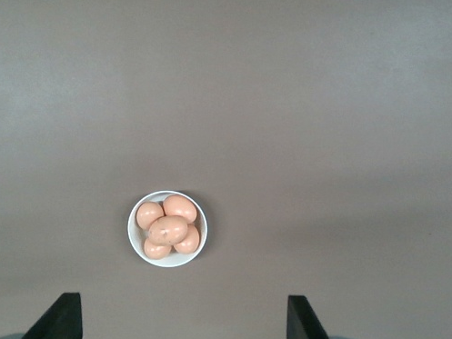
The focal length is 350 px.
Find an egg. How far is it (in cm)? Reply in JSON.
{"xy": [176, 205], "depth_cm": 51.6}
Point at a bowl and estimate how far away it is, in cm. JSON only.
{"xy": [136, 234], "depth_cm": 53.4}
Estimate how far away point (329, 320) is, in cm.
58.8
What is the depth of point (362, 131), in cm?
54.3
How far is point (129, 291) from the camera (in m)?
0.584
